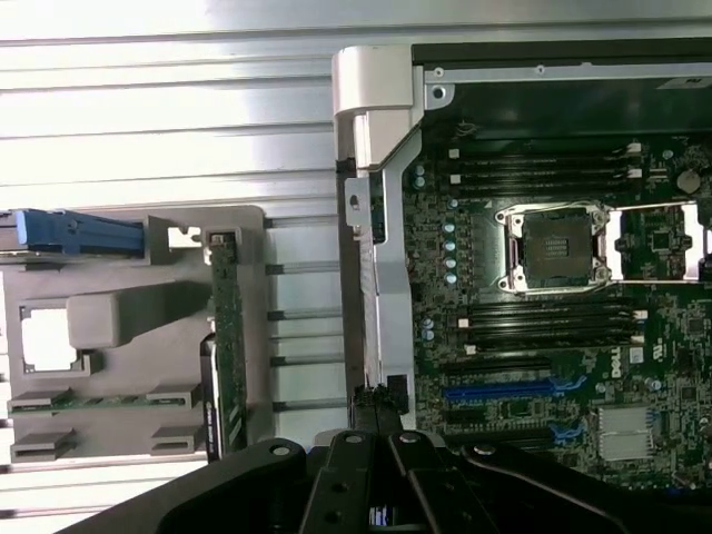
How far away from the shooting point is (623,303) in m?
0.364

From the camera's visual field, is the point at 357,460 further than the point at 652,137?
No

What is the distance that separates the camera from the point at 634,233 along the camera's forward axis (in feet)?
1.200

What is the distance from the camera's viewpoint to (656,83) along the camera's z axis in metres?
0.230

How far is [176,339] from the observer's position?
1.215 ft

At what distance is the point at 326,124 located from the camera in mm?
374

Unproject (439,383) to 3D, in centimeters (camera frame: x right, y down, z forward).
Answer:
(7.1, 9.3, 36.6)

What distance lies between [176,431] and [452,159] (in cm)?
31.6

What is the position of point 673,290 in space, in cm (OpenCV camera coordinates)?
(27.1, 1.6, 36.9)

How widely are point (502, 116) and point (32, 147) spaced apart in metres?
0.384

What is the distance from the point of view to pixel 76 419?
0.368m

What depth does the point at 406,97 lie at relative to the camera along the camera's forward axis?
0.208 metres

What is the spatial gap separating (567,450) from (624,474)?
0.056 metres

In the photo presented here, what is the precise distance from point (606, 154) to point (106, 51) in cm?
43.1

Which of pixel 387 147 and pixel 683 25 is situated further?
pixel 683 25

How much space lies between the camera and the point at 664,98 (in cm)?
26.7

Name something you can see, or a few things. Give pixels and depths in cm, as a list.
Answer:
- gpu [228,334]: 31.5 cm
- holder [122,317]: 23.6 cm

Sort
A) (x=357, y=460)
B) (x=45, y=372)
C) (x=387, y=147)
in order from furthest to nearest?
(x=45, y=372), (x=387, y=147), (x=357, y=460)
